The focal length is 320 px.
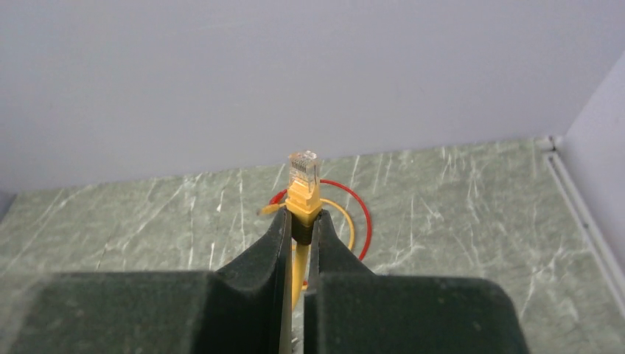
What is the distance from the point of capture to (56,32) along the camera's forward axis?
41.9cm

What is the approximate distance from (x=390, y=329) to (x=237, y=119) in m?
0.554

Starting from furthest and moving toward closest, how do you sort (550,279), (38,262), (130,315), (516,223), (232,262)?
(38,262) → (516,223) → (550,279) → (232,262) → (130,315)

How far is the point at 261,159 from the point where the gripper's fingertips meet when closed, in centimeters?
51.2

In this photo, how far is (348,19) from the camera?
0.408 meters

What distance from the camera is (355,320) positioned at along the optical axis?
3.0 centimetres

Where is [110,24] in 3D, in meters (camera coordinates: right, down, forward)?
(-0.269, -0.195, 0.410)

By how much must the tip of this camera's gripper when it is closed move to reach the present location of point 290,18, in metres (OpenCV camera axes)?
(-0.030, -0.219, 0.258)

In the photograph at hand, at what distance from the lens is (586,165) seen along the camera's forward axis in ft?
1.763

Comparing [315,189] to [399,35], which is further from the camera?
[399,35]

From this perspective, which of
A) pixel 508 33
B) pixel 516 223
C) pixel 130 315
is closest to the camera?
pixel 130 315

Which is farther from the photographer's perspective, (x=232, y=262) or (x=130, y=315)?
(x=232, y=262)

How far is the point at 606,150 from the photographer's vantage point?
1.620 feet

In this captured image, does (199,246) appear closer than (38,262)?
Yes

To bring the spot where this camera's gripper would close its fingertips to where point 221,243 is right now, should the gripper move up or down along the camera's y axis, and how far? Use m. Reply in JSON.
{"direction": "down", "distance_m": 0.104}

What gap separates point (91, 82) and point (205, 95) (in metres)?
0.171

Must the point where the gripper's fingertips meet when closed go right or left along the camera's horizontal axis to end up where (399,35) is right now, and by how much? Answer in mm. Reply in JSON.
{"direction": "right", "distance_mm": 115}

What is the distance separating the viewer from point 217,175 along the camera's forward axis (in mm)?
662

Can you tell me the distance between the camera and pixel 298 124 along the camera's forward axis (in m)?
0.565

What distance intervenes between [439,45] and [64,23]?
497 millimetres

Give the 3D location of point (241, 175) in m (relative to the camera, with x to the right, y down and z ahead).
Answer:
(-0.156, 0.001, 0.651)

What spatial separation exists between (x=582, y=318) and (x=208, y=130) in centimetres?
63.5

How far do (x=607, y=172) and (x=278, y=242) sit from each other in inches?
23.95

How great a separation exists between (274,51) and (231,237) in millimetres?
329

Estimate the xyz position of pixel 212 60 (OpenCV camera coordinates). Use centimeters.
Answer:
(-15.1, -16.5, 45.6)

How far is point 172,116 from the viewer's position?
0.547 metres

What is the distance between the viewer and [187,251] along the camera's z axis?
22.67 inches
